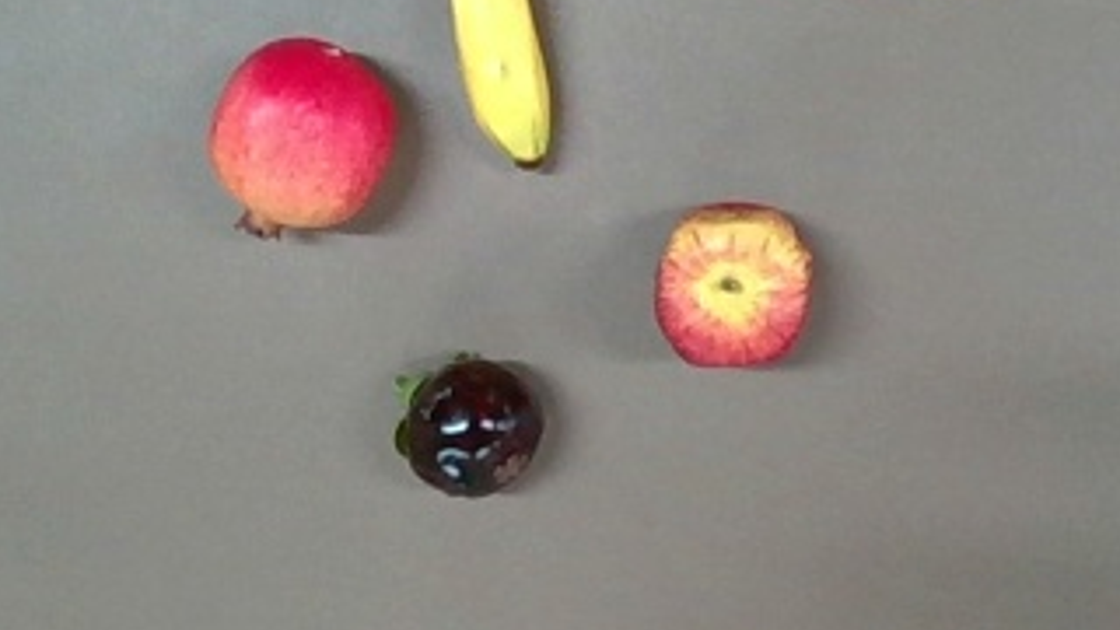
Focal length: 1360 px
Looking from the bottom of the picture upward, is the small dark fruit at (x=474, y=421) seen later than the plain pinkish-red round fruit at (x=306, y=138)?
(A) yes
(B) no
(B) no
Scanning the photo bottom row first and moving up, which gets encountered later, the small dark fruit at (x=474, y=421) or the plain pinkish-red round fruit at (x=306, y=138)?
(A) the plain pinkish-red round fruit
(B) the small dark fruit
(A) the plain pinkish-red round fruit
